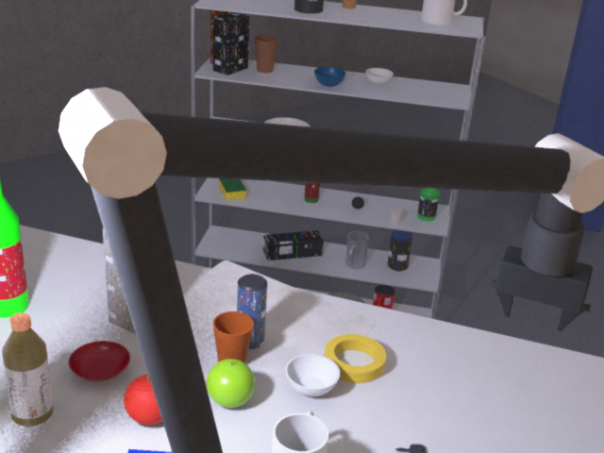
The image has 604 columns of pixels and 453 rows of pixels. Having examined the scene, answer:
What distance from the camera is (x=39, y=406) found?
4.142 ft

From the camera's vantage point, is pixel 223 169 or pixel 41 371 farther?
pixel 41 371

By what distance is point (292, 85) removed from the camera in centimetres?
252.2

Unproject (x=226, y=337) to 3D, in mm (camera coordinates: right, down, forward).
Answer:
(-127, 188, 1377)

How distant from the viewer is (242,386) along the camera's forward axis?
1305 millimetres

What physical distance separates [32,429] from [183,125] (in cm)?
75.0

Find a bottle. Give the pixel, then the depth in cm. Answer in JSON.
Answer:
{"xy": [2, 249], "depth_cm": 144.3}

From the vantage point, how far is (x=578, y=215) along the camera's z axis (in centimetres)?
102.6

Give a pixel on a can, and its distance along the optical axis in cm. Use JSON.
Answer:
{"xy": [253, 305], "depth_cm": 142.5}

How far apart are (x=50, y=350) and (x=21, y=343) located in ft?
0.770

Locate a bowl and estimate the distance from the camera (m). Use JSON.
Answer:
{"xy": [311, 374], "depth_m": 1.418}

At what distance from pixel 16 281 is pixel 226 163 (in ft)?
2.912

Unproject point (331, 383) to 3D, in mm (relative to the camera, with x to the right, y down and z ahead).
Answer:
(51, 268, 1388)

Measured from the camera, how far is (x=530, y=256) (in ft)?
3.494

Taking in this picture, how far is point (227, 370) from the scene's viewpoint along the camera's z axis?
131.1 cm

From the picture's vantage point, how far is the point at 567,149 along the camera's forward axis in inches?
39.41

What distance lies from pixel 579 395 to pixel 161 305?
917 millimetres

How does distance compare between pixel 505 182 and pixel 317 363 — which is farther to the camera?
pixel 317 363

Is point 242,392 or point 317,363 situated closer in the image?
point 242,392

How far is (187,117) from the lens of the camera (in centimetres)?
73.9
